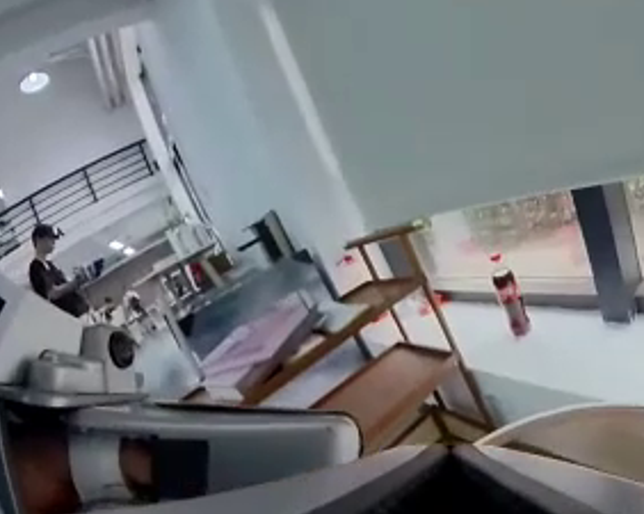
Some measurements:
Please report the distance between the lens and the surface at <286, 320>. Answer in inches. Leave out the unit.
29.8
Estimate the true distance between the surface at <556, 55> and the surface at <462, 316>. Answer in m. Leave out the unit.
0.845
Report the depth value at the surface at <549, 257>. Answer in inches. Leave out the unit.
34.4
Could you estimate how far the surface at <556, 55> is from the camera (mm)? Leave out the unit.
473
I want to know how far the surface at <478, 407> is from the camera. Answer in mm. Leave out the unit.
836
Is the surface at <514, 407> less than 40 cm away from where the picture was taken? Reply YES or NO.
NO
